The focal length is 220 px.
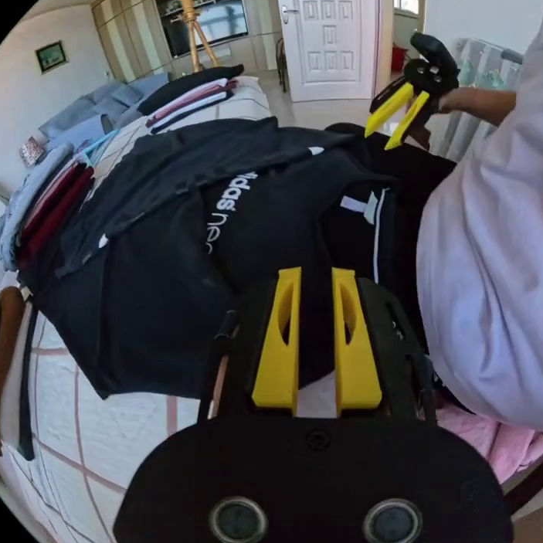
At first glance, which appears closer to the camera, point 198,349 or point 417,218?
point 198,349

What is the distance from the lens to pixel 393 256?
0.789 feet

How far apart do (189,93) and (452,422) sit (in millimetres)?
1034

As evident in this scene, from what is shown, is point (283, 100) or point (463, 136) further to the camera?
point (283, 100)

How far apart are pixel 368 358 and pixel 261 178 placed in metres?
0.313

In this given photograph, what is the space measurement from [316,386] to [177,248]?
0.224 metres

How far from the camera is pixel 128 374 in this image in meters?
0.189

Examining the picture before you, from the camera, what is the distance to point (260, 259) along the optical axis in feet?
0.812

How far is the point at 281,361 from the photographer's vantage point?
74 mm

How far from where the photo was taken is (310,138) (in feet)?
1.230

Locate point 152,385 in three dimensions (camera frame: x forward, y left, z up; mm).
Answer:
(181, 121, -109)

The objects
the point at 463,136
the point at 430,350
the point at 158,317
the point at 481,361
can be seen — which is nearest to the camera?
the point at 481,361

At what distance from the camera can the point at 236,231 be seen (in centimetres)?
26.8

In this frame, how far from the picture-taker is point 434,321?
0.166 metres

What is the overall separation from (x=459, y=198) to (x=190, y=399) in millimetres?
341

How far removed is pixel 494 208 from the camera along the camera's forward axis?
0.118 m

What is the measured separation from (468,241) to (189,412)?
0.306 metres

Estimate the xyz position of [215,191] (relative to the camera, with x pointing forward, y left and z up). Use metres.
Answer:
(0.313, 0.087, 0.120)

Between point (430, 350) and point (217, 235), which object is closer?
point (430, 350)

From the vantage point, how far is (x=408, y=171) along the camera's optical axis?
308mm

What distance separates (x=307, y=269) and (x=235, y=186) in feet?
0.571

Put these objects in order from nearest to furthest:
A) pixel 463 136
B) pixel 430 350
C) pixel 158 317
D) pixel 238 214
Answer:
pixel 430 350 → pixel 158 317 → pixel 238 214 → pixel 463 136

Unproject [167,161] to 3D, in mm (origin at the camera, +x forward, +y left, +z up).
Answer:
(377, 211, 214)
